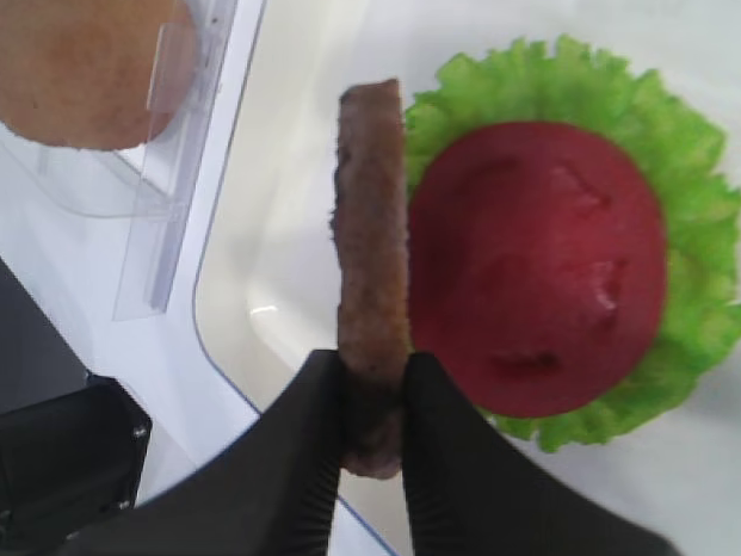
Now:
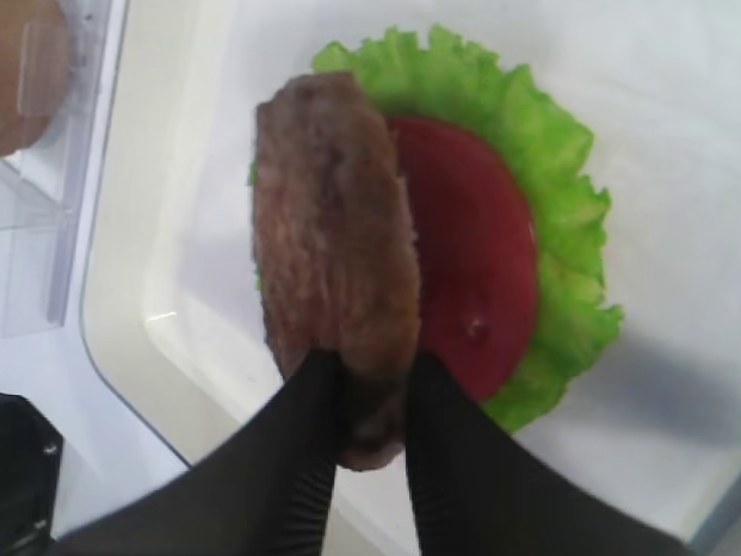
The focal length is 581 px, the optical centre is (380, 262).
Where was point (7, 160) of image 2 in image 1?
[123, 154]
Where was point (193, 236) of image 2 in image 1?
[300, 230]
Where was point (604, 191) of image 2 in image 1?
[738, 189]
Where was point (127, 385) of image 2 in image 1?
[230, 367]
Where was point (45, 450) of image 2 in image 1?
[135, 432]
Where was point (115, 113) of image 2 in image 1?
[241, 113]
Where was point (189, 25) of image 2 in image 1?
[313, 32]
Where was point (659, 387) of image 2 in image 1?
out of view
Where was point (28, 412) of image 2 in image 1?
[119, 394]
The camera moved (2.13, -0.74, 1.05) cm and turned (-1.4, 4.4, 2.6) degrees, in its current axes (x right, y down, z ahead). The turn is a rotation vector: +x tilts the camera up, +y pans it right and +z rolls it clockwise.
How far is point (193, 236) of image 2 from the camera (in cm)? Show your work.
Match in image 1: (300, 230)
Lens distortion: small
Corrected for the turn = (300, 230) rotated by (1.4, -4.4, -2.6) degrees = (252, 220)
Disparity in x = 252 − 193 = 59 px
Pixels from centre = 252 − 380 = -128 px
Depth = (focal length × move right − pixels from centre × move ahead) ÷ disparity = (581 × 2.13 − (-128) × 1.05) ÷ 59 = (1237.53 − (-134.4)) ÷ 59 = 1371.93 ÷ 59 = 23.3 cm
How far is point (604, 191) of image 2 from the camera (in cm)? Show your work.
Match in image 1: (738, 189)
Lens distortion: small
Corrected for the turn = (738, 189) rotated by (1.4, -4.4, -2.6) degrees = (676, 163)
Disparity in x = 676 − 604 = 72 px
Pixels from centre = 676 − 380 = 296 px
Depth = (focal length × move right − pixels from centre × move ahead) ÷ disparity = (581 × 2.13 − 296 × 1.05) ÷ 72 = (1237.53 − 310.8) ÷ 72 = 926.73 ÷ 72 = 12.9 cm
